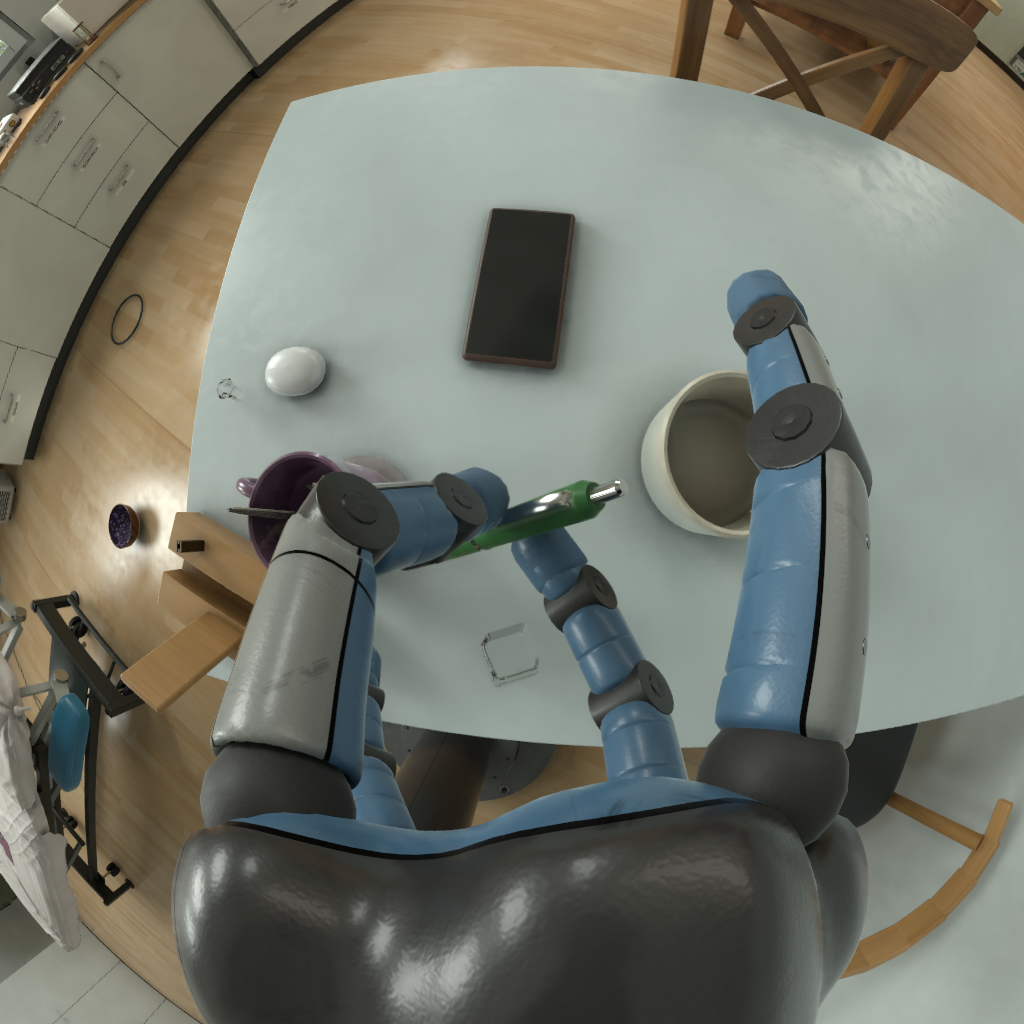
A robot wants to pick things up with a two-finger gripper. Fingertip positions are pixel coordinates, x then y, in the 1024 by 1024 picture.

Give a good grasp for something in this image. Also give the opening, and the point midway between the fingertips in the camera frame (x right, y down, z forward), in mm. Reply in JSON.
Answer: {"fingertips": [[470, 280], [575, 290]], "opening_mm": 90, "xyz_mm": [9, -192, 357]}

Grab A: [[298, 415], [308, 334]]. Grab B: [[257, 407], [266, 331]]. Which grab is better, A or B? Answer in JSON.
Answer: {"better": "A", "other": "misses"}

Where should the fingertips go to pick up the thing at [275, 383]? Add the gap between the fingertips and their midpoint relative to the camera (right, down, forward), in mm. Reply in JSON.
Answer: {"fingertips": [[299, 408], [300, 341]], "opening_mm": 65, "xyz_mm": [-191, -124, 371]}

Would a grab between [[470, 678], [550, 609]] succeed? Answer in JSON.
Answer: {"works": true}

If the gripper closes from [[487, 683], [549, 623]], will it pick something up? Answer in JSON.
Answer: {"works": true}

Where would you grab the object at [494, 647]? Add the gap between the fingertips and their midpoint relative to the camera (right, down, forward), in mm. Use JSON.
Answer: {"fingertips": [[478, 660], [546, 637]], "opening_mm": 58, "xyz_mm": [0, 108, 351]}

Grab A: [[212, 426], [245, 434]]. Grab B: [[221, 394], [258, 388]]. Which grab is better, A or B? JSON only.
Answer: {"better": "B", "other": "misses"}

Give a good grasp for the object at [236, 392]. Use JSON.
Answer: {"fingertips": [[237, 410], [240, 375]]}

